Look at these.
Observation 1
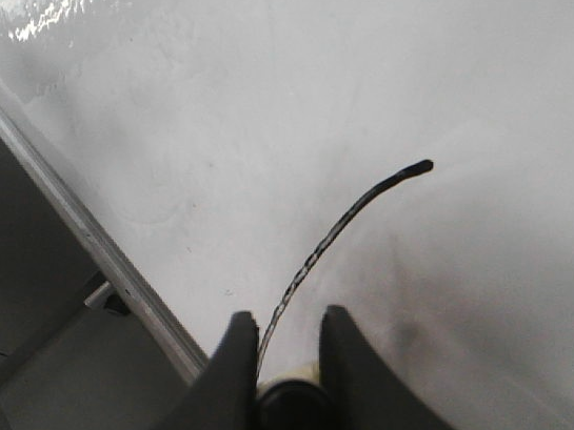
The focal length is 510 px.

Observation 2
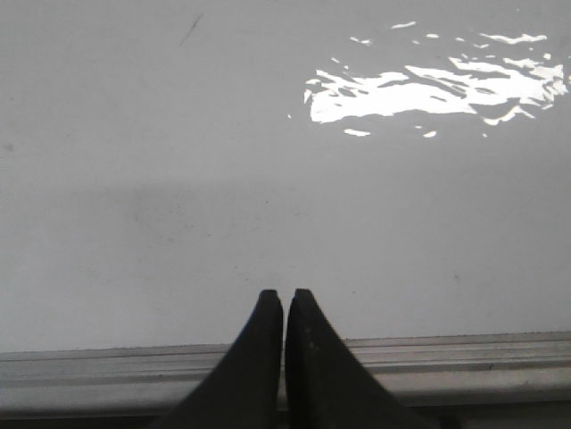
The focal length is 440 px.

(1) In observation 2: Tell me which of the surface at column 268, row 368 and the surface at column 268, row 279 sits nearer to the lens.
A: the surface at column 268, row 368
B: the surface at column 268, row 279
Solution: A: the surface at column 268, row 368
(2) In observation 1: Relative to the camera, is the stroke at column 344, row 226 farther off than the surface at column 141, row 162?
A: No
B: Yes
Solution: A: No
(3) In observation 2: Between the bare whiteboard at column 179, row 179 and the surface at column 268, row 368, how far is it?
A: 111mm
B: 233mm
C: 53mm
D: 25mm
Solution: A: 111mm
